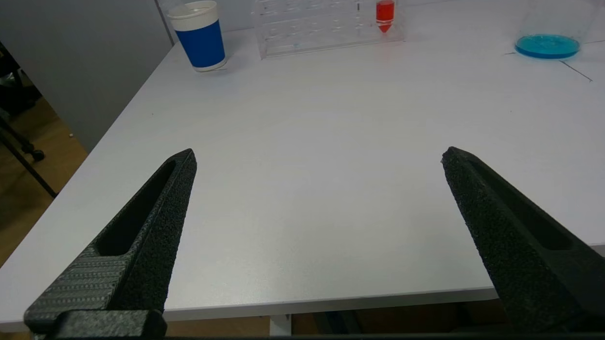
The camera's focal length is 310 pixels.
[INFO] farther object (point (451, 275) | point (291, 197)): point (291, 197)
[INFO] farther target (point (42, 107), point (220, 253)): point (42, 107)
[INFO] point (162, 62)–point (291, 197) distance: 45.7 cm
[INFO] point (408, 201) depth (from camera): 27.3 cm
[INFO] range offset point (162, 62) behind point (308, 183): 28.8 cm
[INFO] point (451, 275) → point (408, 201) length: 7.2 cm
